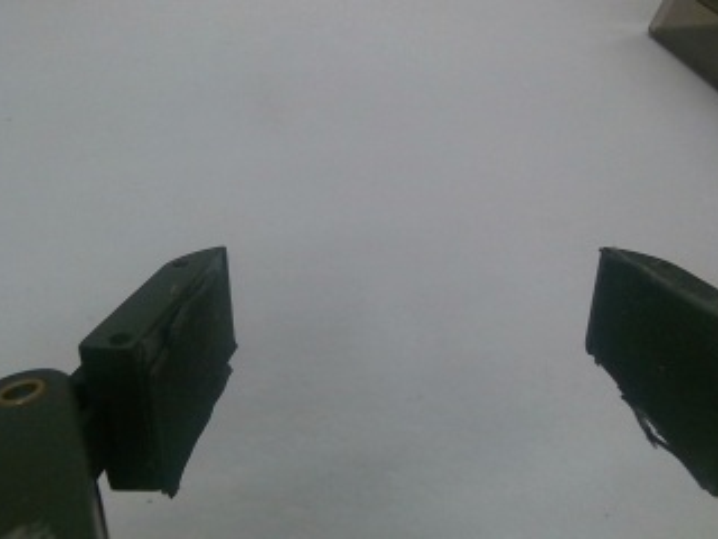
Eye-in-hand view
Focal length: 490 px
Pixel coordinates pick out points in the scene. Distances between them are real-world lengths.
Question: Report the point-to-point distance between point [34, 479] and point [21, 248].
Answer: 17.4cm

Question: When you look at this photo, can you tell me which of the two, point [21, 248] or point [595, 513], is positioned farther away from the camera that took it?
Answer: point [21, 248]

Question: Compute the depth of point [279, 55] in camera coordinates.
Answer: 29.3cm

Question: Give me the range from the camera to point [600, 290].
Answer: 9.4cm

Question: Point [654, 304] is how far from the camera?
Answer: 8.1cm

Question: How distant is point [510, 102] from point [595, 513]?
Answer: 22.0cm

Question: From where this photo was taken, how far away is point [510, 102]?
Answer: 28.4cm

